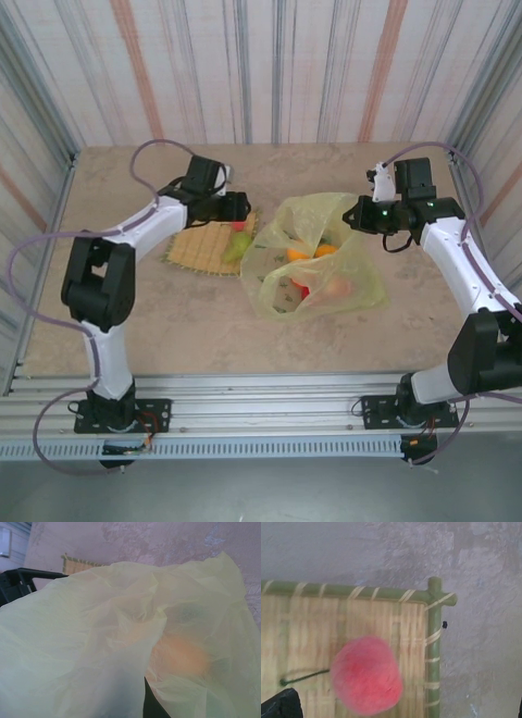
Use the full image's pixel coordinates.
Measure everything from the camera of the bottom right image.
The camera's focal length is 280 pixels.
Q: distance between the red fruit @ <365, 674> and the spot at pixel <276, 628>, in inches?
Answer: 2.6 in
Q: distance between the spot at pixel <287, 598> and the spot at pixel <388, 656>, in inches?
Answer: 2.9 in
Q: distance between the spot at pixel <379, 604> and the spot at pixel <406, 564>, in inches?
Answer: 1.7 in
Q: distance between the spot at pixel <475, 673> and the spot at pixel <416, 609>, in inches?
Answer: 2.9 in
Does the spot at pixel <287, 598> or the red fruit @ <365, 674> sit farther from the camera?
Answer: the spot at pixel <287, 598>
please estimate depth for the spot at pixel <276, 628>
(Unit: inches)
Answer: 6.7 in
